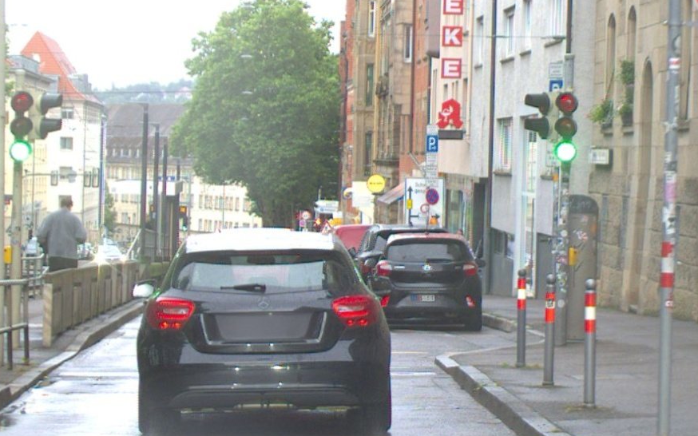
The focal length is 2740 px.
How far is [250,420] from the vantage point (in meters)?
18.2

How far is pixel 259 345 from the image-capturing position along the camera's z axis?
18185 mm

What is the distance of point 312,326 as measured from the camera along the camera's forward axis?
18135 mm

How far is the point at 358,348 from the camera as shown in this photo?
18.3m

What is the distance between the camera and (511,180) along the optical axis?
7705cm

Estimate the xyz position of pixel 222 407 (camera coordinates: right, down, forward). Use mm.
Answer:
(-841, 1254, 18156)

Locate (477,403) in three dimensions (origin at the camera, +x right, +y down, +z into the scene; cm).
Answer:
(107, 152, 2260)

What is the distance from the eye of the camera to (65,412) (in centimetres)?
2193

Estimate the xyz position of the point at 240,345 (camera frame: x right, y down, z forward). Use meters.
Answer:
(-0.71, 0.84, 18.10)

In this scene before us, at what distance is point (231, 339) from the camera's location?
1816cm

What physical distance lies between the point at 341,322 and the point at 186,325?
104 centimetres

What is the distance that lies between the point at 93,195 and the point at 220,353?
2468 cm

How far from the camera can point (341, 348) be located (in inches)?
721

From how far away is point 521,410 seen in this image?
20.7 meters
